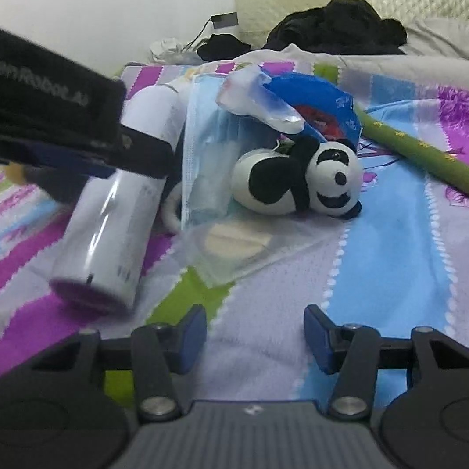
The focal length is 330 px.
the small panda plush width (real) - 62 mm
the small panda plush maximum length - 104 mm
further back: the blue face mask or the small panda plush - the blue face mask
